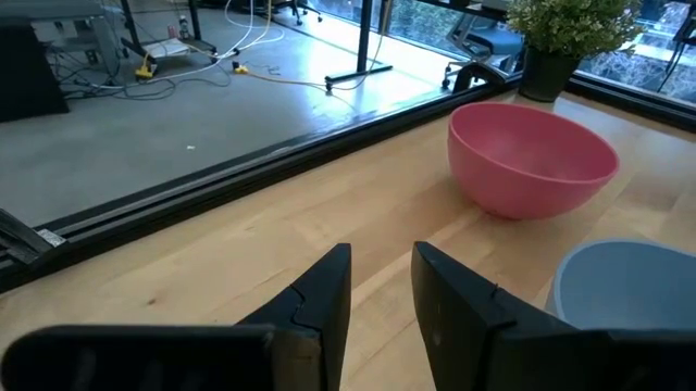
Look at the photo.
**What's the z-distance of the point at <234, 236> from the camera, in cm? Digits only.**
30.1

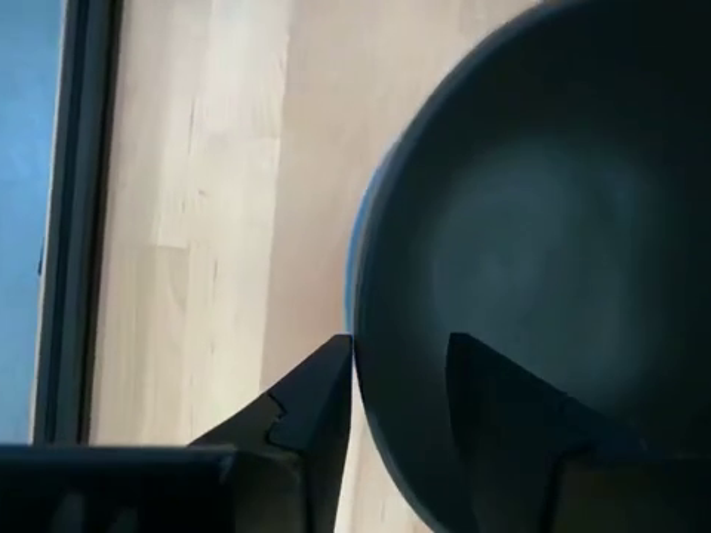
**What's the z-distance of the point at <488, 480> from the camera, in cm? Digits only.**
8.0

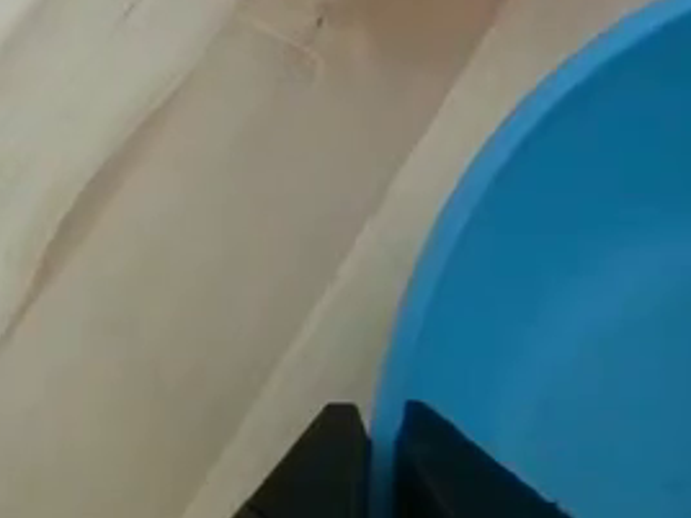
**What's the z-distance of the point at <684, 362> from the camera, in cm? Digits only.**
14.0

